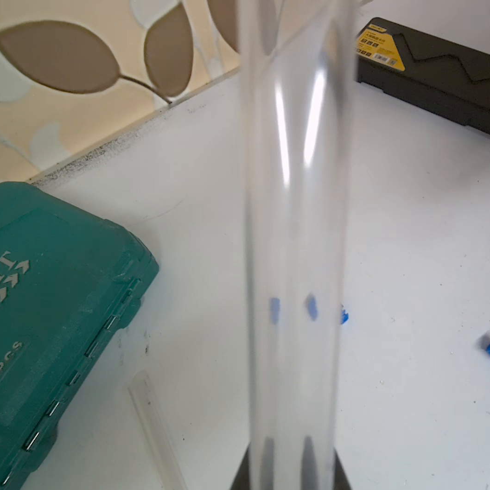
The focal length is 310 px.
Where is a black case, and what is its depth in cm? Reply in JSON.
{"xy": [488, 93], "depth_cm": 34.2}
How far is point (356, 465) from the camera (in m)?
0.237
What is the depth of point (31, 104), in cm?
36.1
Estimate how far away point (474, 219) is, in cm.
31.0
